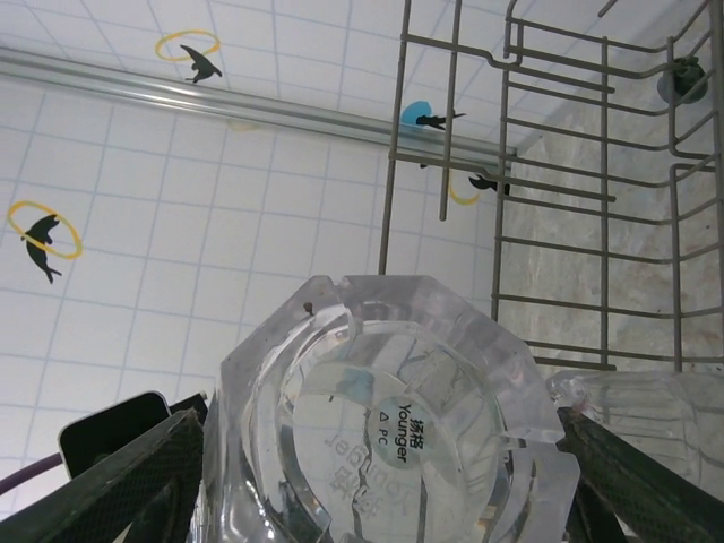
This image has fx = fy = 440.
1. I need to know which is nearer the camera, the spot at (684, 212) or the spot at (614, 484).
The spot at (614, 484).
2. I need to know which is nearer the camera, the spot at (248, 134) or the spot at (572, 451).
The spot at (572, 451).
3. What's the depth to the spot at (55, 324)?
~607 millimeters.
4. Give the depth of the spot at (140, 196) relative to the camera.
~649 millimeters.
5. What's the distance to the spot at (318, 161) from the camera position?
~700 millimeters.
